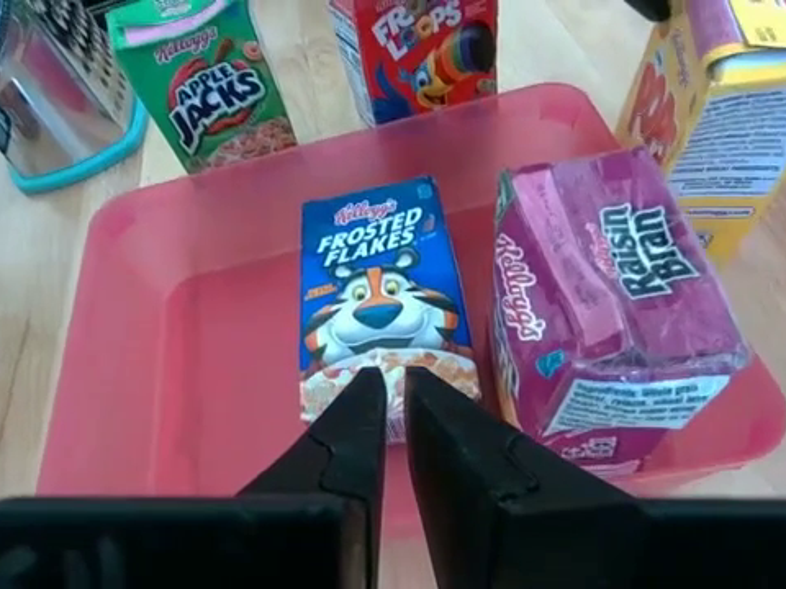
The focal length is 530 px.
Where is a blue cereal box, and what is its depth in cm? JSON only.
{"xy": [385, 316], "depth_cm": 22.9}
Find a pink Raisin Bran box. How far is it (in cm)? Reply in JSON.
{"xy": [621, 349], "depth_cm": 12.3}
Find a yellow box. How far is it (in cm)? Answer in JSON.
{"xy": [745, 72], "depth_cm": 15.7}
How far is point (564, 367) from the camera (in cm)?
12.6
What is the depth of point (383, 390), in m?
0.10
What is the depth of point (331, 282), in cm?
24.7
